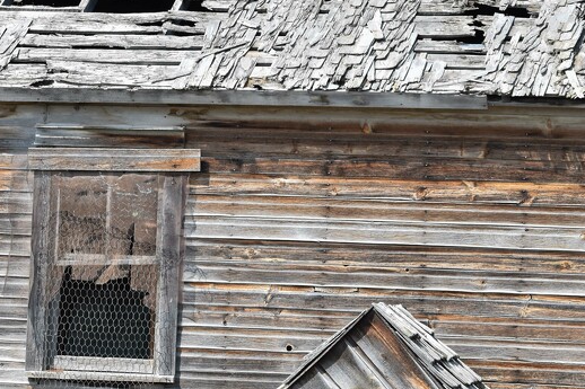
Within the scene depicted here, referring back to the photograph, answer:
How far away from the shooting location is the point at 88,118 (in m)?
21.4

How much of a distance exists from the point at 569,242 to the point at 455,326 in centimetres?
112

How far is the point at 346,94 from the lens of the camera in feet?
65.8

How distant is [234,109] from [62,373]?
2.61 metres

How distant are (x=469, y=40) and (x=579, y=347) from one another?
2990 millimetres

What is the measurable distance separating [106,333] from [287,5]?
10.9 feet

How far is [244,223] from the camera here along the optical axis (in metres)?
20.9

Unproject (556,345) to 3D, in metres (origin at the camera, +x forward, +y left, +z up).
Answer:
(20.07, -2.04, -1.17)

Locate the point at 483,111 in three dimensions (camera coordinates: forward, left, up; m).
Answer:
(20.31, -1.50, 0.65)

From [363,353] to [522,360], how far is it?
89.1 inches

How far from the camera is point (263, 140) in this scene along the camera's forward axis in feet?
68.7

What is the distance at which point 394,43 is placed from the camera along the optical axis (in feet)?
69.6

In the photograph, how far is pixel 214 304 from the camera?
20987mm

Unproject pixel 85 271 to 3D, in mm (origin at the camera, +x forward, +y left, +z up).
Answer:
(21214, 1696, -628)

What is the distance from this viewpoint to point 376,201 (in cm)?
2066

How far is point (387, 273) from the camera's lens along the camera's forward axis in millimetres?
20568

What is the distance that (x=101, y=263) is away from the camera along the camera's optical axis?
2115cm

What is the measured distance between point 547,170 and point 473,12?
2294 mm
